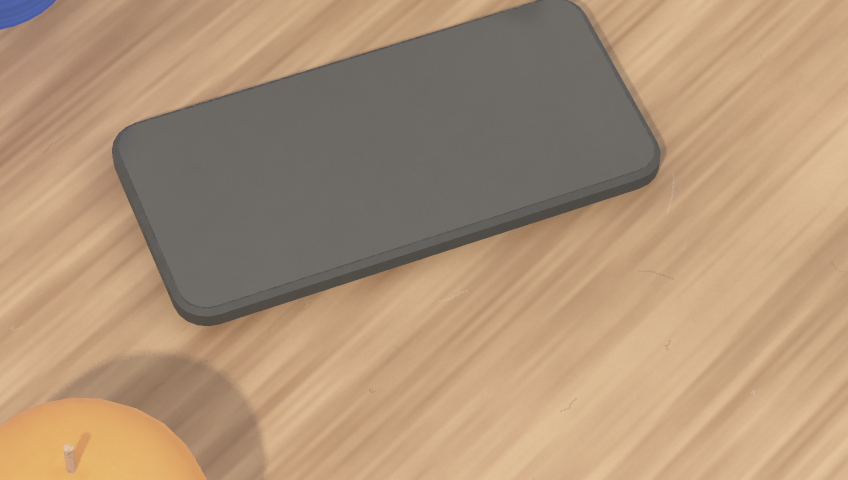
Guess how far the phone at pixel (382, 160) is from the lens. Give it in cm. 86.3 cm.
How far away does the point at (540, 117) sit from the point where this was shot? Give it in cm. 87.3 cm.
If I'm looking through this camera, how far away is the point at (267, 103)? Give it in cm. 87.4 cm.
what depth is the point at (72, 237) at
Give it in cm. 85.5 cm.
